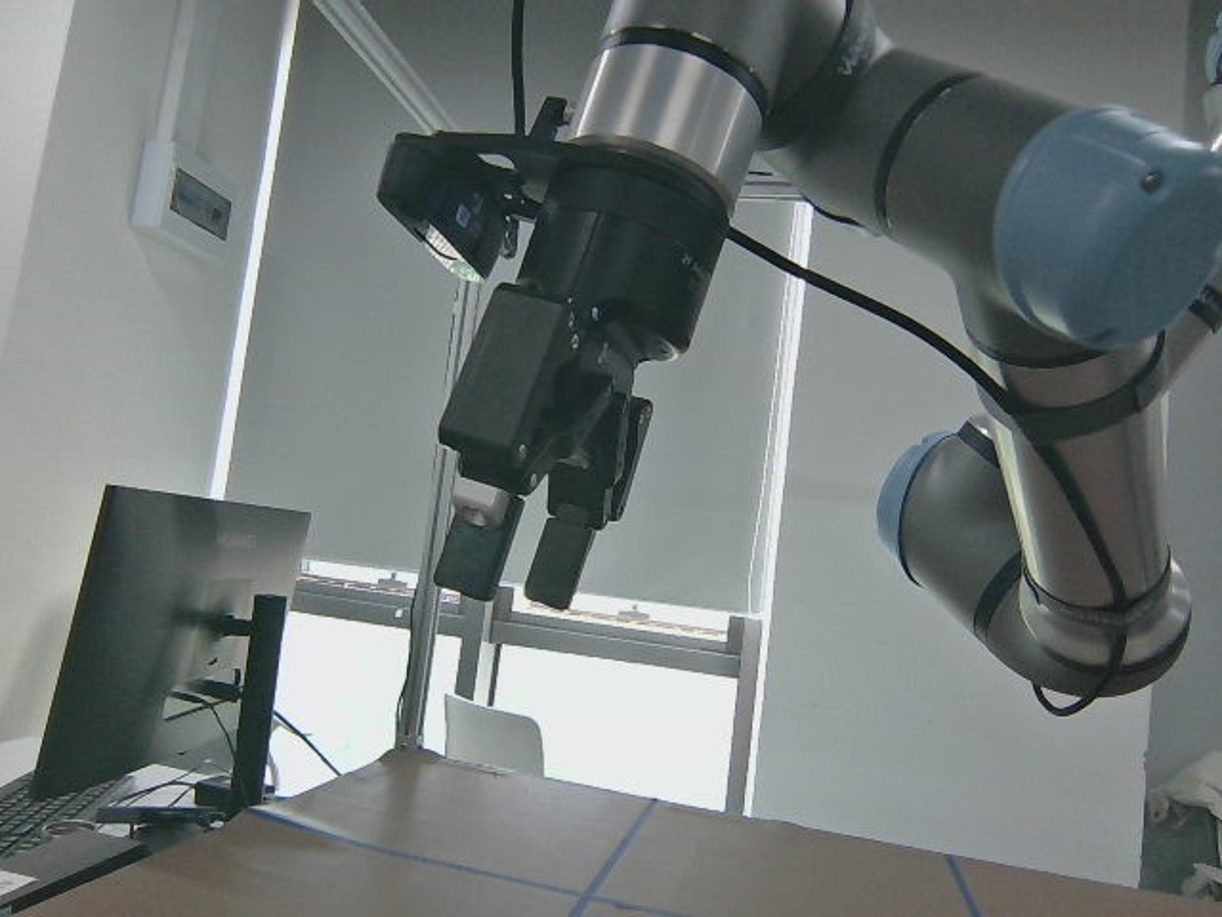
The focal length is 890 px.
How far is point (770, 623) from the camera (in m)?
2.531
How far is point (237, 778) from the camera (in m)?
1.092
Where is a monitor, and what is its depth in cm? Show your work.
Position in the image: (176, 564)
Endpoints: (143, 764), (209, 499)
Span in pixels = sqrt((209 - 143)^2 + (764 - 499)^2) = 273 px
Physical span: about 29.7 cm
Depth = focal length * physical span / span in pixels = 890 * 29.7 / 273 = 96.8 cm
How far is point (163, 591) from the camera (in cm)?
95.9
